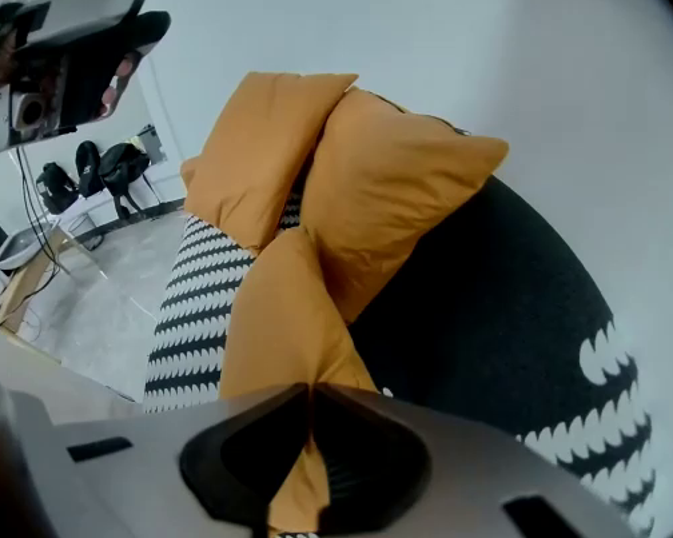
[request] Distance of the spot at x=162, y=256 from the lens? Don't use digits.
[reply] thirty-seven inches
[request] Answer this for the image: the spot at x=493, y=327 closer to the camera than the spot at x=323, y=212? True or false?
[reply] true
[request] How far back from the lens is the spot at x=242, y=115? Don't use digits.
[reply] seventeen inches
[request] What's the distance from my viewpoint to the spot at x=351, y=200? Don't use digits.
[reply] ten inches
[request] What's the range from the camera to the spot at x=202, y=266? Don't use digits.
[reply] eighteen inches
[request] How far is the spot at x=215, y=240 away from the spot at x=351, y=200? Don't use digits.
[reply] seventeen inches
[request] What's the distance to the spot at x=215, y=240 from the camera position? Don't use digits.
[reply] twenty inches
